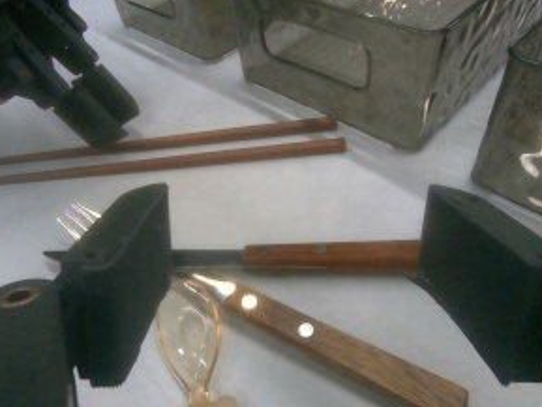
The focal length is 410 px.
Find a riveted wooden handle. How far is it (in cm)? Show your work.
Position in the image: (421, 389)
Endpoints: (337, 369), (352, 337)
Size in the image = sqrt((352 - 337)^2 + (369 - 337)^2) = 35 px
Actual size ≈ 1.3 cm
Distance from the camera = focal length * actual size / size in the image = 410 * 1.3 / 35 = 15.2 cm
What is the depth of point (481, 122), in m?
0.250
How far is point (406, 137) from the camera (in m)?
0.233
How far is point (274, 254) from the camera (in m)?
0.190
